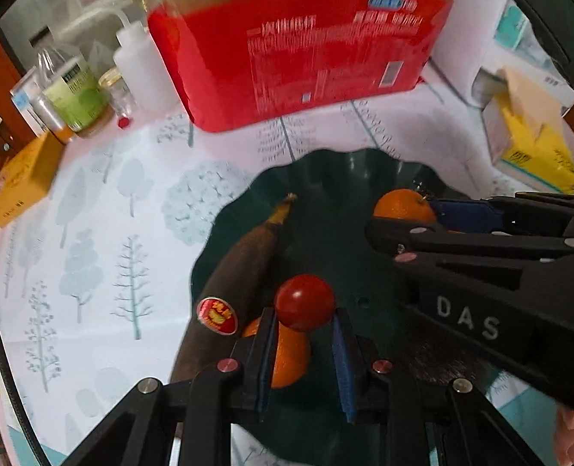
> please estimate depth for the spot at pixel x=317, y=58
About 19.5 centimeters.
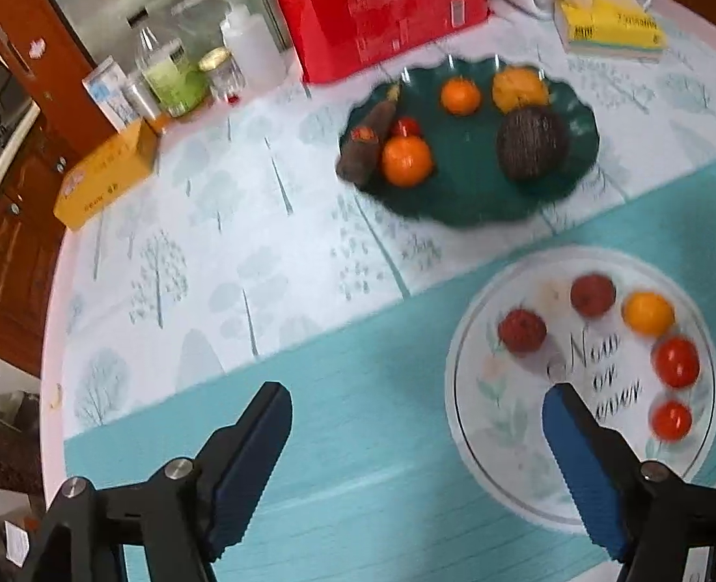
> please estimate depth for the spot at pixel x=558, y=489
About 20.2 centimeters.
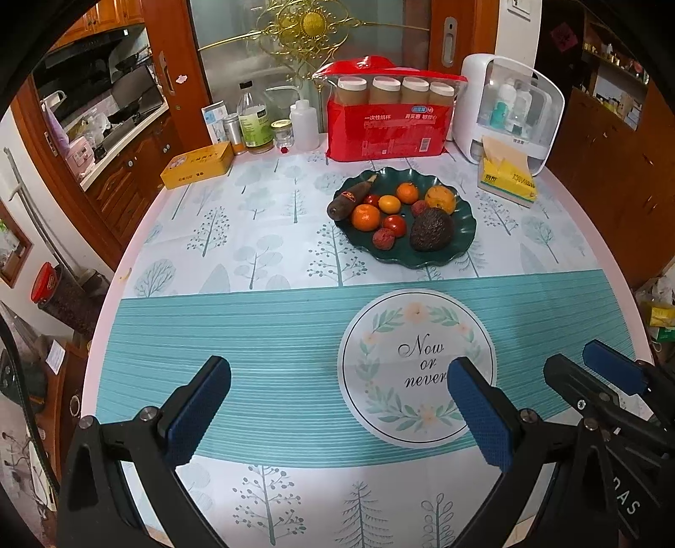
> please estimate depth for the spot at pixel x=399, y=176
About 46.1 centimeters.
